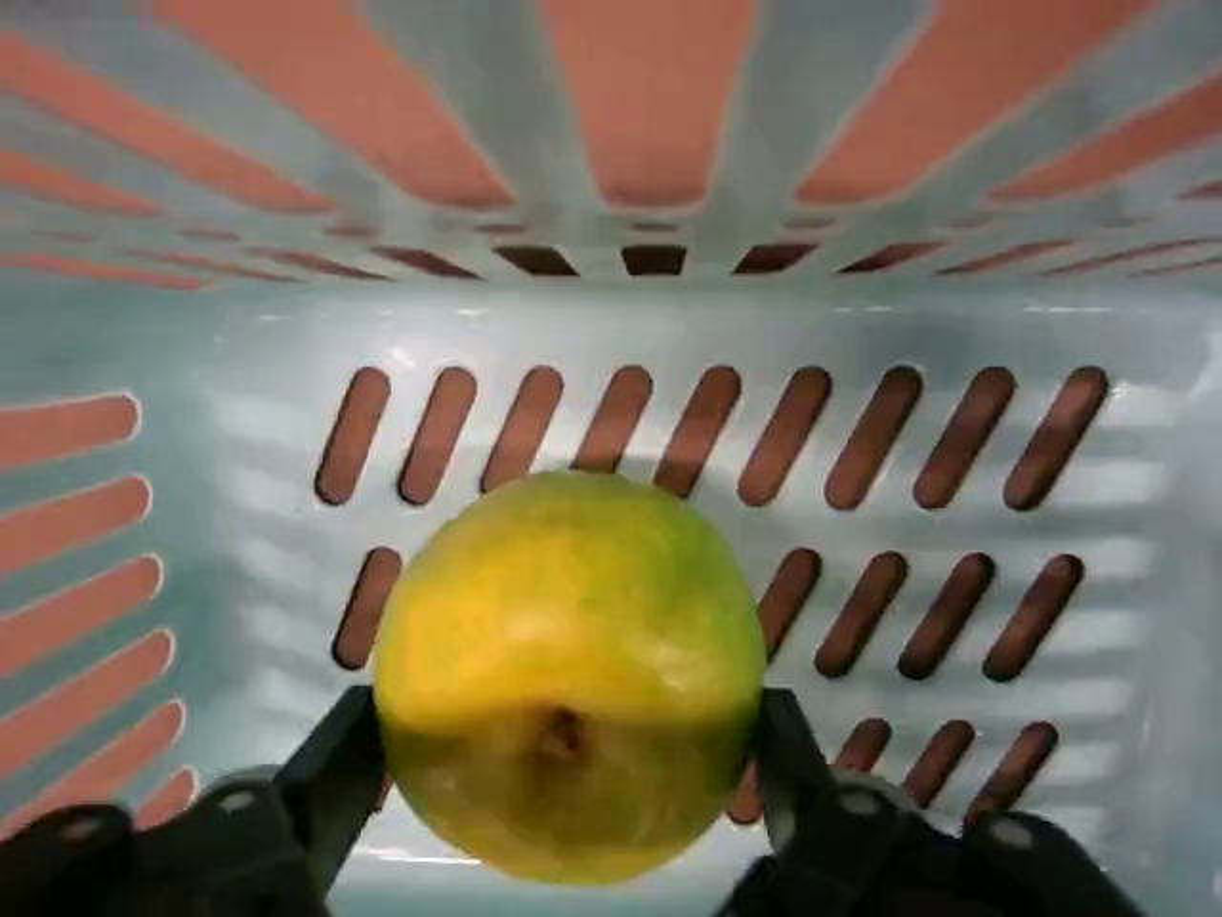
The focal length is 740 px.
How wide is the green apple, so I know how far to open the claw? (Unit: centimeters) 7.0 centimetres.
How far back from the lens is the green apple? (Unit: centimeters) 12.0 centimetres.
